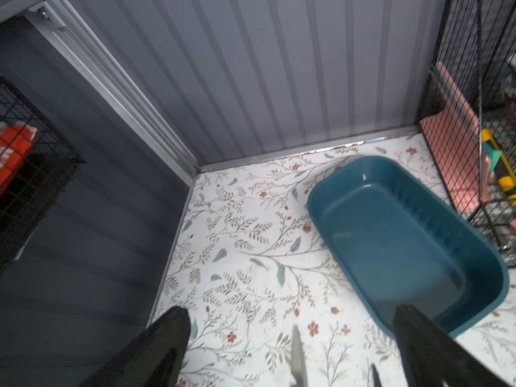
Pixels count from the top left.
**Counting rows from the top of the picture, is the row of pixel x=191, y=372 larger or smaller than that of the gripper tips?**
larger

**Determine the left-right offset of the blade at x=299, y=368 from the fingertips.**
right: 1.4 centimetres

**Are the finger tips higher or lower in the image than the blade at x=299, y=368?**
higher

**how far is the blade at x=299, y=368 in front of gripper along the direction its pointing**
10.0 centimetres

